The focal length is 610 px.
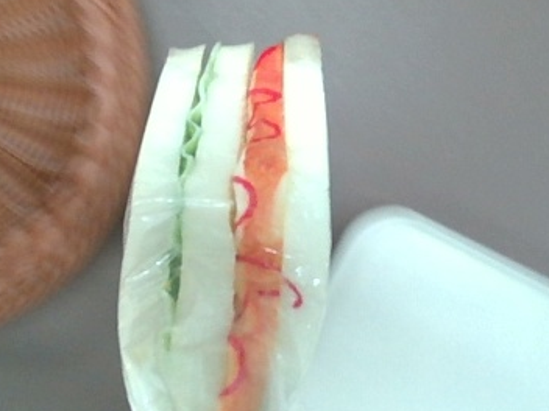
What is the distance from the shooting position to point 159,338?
0.425ft

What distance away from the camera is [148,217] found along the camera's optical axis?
0.462ft

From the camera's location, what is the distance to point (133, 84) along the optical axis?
0.309 metres

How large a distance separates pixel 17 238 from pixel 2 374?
106 mm

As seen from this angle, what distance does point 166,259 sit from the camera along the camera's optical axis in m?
0.137

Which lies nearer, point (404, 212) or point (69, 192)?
point (69, 192)

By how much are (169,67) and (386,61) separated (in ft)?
0.780

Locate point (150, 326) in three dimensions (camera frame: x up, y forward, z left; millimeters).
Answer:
(-26, 131, 27)

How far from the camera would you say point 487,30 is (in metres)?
0.375

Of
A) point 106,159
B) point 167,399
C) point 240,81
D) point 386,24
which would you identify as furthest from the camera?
point 386,24

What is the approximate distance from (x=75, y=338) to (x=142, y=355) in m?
0.289

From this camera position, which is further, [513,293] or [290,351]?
[513,293]

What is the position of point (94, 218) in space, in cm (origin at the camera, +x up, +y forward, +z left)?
(-0.7, 32.1, 9.7)

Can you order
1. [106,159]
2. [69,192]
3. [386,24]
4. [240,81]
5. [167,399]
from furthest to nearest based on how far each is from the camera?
[386,24], [69,192], [106,159], [240,81], [167,399]

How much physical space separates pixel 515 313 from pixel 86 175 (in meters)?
0.289

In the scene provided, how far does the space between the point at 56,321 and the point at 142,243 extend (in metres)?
0.284

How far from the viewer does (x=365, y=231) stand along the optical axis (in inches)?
15.25

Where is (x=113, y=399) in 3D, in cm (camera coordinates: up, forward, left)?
(-13.1, 40.2, 10.9)

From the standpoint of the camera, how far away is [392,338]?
0.404 metres

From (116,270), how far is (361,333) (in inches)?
6.52

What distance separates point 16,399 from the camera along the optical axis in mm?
398

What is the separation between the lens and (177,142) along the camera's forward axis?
0.491 feet
